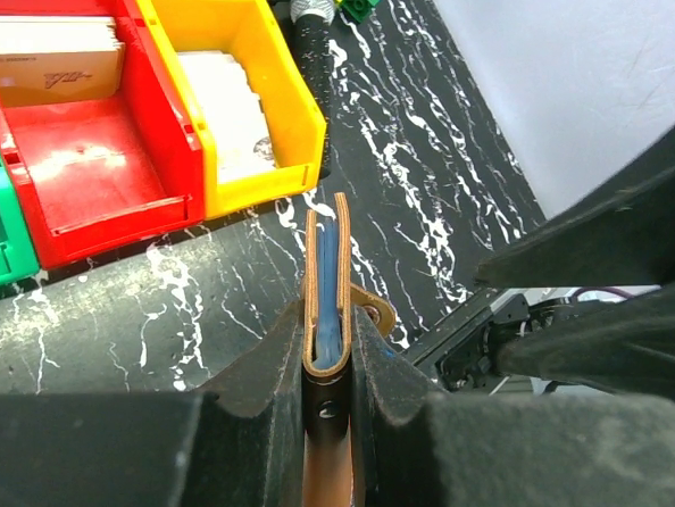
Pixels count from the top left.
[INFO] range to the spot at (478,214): 24.3 inches.
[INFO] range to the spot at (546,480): 1.2 inches.
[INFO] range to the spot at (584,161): 25.8 inches.
